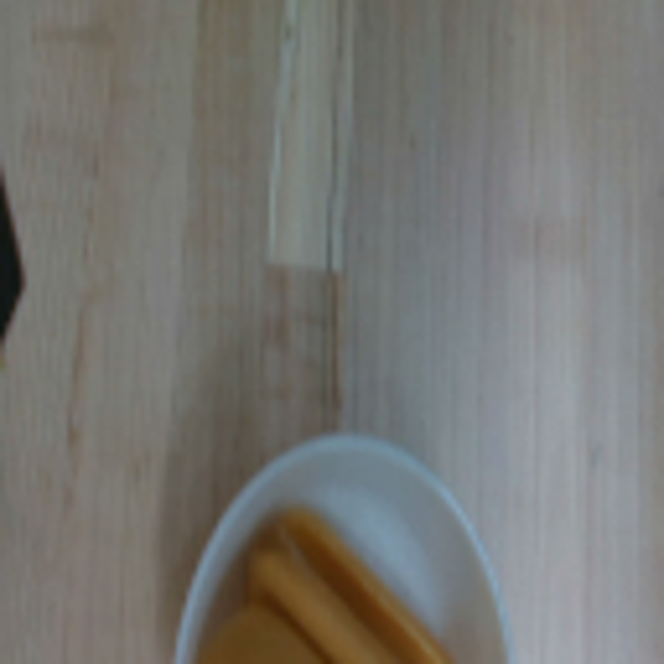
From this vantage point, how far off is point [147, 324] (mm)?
302 mm.

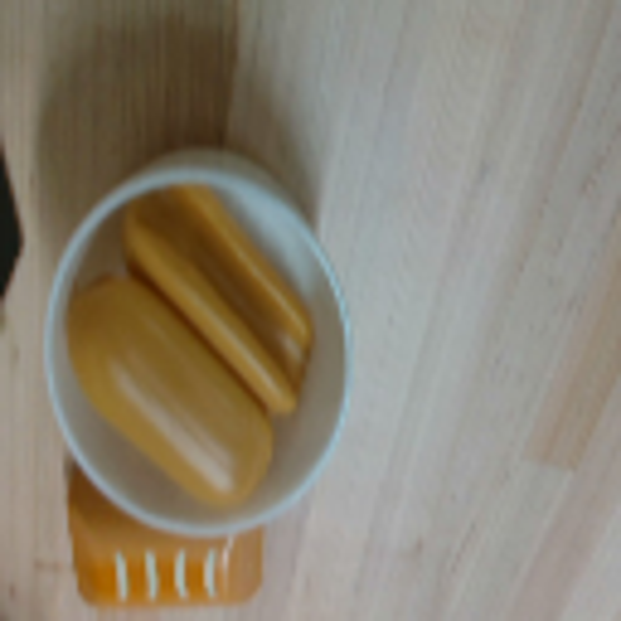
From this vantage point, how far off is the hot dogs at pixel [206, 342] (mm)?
231 mm.

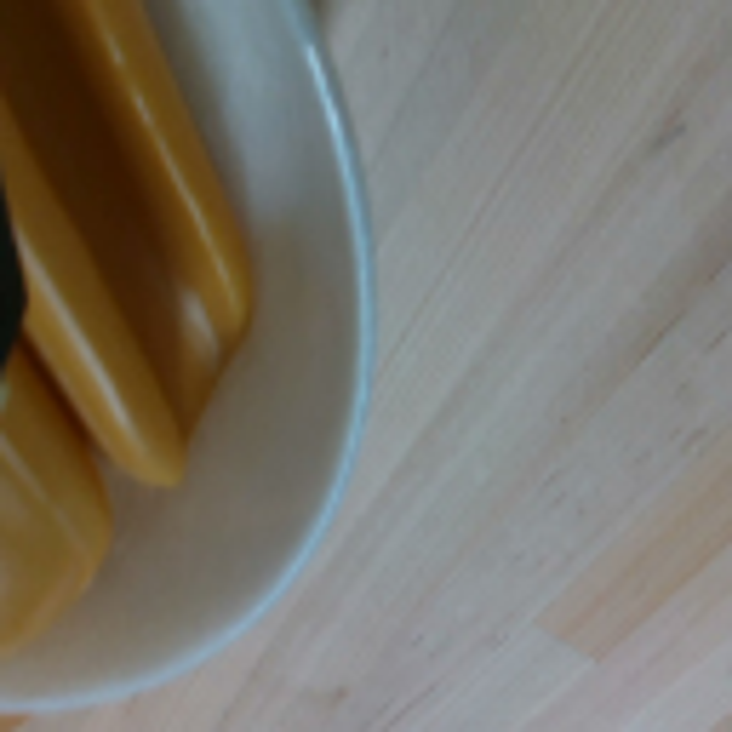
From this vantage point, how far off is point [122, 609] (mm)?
120 mm.

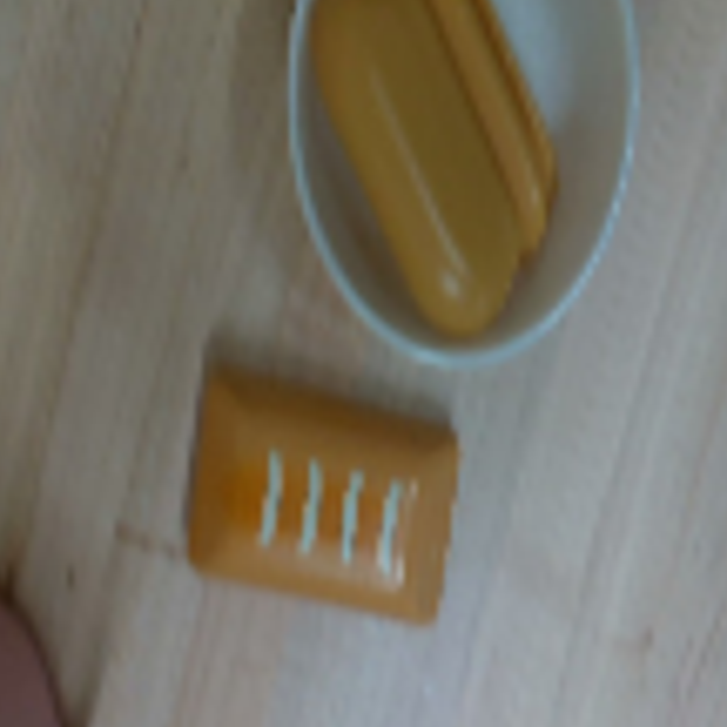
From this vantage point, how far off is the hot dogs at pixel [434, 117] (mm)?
266 mm.

